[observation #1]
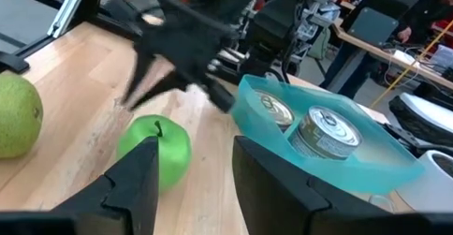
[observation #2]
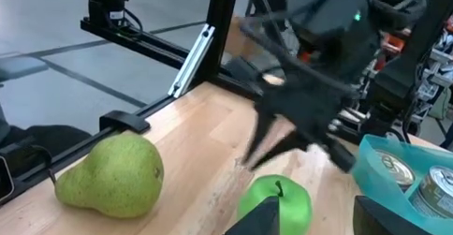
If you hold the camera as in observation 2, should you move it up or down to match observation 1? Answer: Down
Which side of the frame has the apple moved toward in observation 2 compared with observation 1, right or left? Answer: Right
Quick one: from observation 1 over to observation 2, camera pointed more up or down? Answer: Up
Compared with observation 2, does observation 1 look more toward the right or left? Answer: Right
